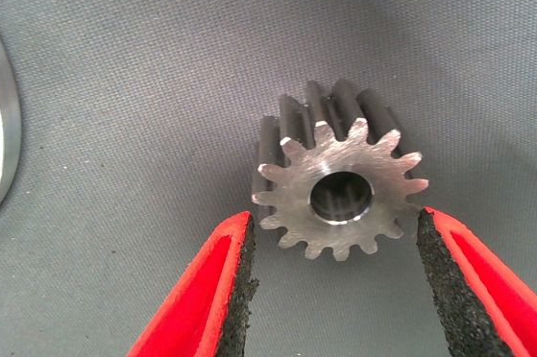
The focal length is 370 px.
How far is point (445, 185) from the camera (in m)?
0.12
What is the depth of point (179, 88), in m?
0.10
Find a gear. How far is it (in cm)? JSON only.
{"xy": [338, 201], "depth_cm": 9.6}
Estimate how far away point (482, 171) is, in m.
0.12
